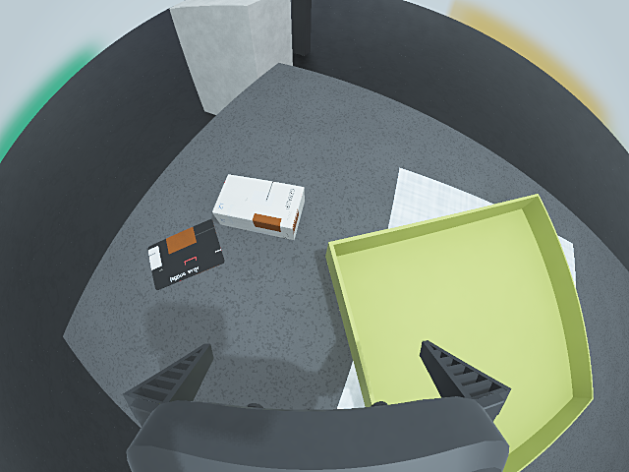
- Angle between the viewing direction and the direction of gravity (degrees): 22
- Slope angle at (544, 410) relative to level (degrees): 0
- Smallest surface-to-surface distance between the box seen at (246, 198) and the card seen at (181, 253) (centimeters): 0.7
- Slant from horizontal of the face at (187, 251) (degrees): 0
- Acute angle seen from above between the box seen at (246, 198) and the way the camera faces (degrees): 81
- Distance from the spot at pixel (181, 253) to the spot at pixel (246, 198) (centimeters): 9.5
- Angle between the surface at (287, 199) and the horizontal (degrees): 0
